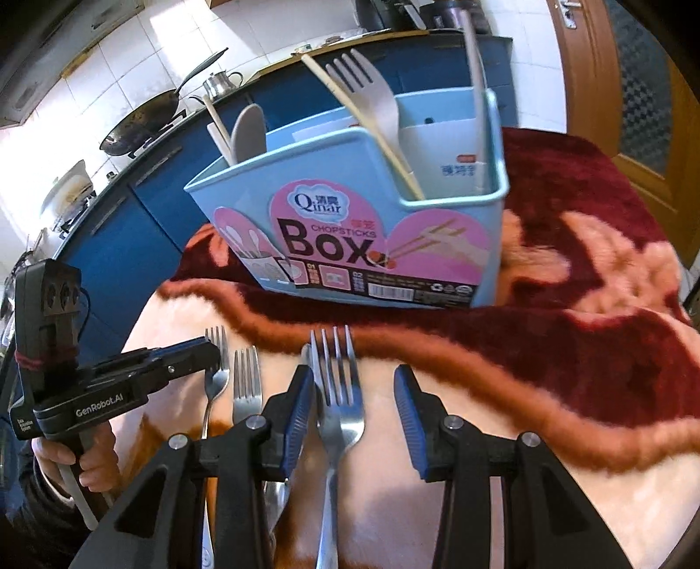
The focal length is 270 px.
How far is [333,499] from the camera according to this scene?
102 millimetres

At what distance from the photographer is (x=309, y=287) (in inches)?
6.87

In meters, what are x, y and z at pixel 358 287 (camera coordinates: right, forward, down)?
(0.005, 0.161, -0.010)

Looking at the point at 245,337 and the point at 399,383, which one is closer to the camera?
the point at 399,383

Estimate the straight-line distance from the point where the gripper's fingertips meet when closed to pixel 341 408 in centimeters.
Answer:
1.8

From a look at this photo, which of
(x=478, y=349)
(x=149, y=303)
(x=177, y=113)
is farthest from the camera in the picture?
(x=177, y=113)

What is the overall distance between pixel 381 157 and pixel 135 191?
2.365ft

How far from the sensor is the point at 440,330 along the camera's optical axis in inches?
5.57

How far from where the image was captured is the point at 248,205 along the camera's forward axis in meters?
0.133

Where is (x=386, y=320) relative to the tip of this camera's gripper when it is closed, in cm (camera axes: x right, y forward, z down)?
(2.0, 2.9, -2.7)

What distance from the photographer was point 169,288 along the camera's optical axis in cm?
29.4

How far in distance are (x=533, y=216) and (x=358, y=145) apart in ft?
0.533

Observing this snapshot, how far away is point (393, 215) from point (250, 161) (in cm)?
7.1

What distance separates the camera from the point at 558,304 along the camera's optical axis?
138mm

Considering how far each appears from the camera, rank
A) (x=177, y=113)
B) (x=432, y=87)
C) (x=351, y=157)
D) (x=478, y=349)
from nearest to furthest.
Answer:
1. (x=351, y=157)
2. (x=478, y=349)
3. (x=177, y=113)
4. (x=432, y=87)

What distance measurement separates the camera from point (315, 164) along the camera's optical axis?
0.324 ft

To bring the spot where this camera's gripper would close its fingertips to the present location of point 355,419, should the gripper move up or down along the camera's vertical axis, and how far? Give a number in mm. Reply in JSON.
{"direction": "down", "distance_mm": 21}

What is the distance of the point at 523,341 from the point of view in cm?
11.8

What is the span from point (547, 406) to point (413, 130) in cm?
16.0

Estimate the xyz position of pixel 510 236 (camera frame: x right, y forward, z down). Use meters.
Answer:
(0.115, 0.165, -0.048)

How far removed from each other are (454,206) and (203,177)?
0.570 ft

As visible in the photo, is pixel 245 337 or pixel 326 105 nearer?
pixel 245 337

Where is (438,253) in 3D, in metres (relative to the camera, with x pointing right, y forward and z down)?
(0.041, 0.121, -0.024)

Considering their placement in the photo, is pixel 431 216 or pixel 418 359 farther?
pixel 418 359

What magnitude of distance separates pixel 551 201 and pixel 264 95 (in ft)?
2.253

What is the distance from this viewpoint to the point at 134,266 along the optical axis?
0.577 metres

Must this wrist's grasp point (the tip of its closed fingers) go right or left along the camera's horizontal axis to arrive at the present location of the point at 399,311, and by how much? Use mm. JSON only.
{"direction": "right", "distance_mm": 28}
